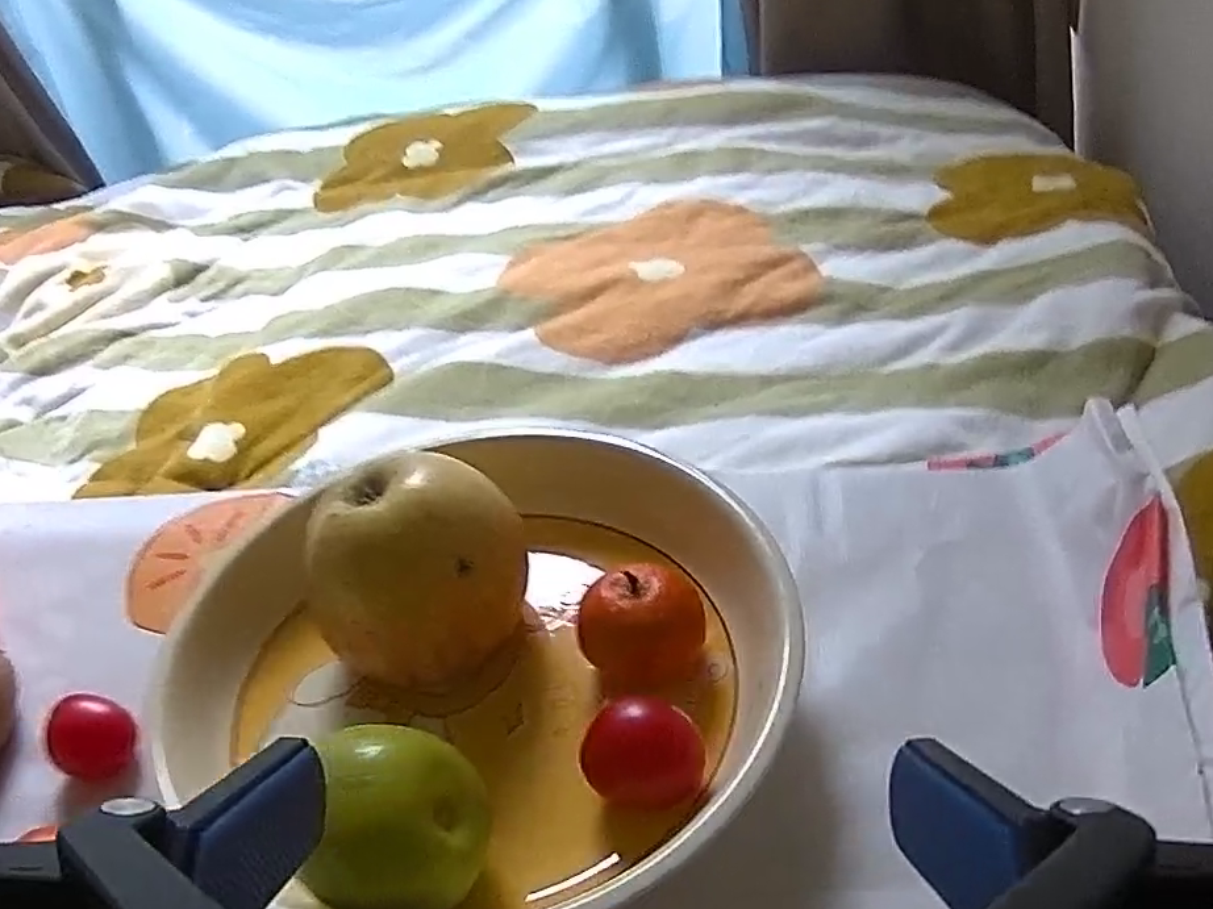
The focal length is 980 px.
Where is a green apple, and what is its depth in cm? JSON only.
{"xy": [401, 824], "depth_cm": 22.5}
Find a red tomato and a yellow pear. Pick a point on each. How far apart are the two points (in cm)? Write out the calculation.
Red tomato: pixel (643, 753), depth ≈ 25.1 cm
Yellow pear: pixel (416, 567), depth ≈ 28.0 cm
Gap across the image ≈ 8.0 cm
Depth gap = 28.0 − 25.1 = 2.9 cm
Distance = √(gap across the image² + depth gap²) = √(8.0² + 2.9²) = 8.5 cm
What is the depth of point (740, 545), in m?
0.303
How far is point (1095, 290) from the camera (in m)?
0.705
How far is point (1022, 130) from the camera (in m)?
1.056
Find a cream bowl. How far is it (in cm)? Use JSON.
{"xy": [771, 553], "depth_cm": 29.2}
